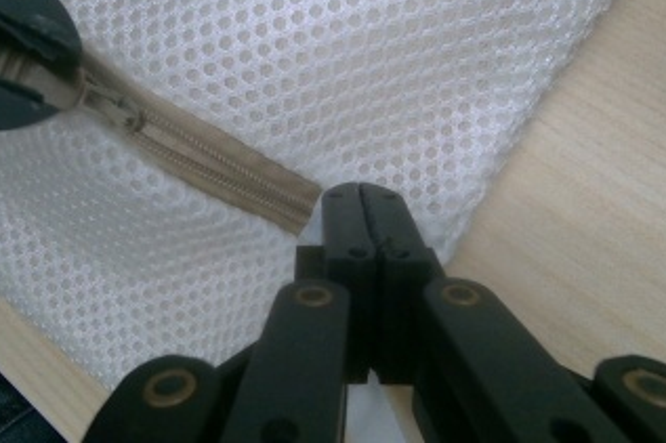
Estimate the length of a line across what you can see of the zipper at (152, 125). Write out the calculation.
Actual size ≈ 1.4 cm
Edge pixels: (140, 147), (166, 101)
Size in pixels = sqrt((166 - 140)^2 + (147 - 101)^2) = 53 px
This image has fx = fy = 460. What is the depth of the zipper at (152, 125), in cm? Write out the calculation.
Depth = focal length * actual size / size in pixels = 460 * 1.4 / 53 = 12.2 cm
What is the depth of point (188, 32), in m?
0.123
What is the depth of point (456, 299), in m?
0.065
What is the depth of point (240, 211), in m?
0.119
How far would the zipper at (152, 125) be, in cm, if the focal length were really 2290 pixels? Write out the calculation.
Depth = focal length * actual size / size in pixels = 2290 * 1.4 / 53 = 60.5 cm
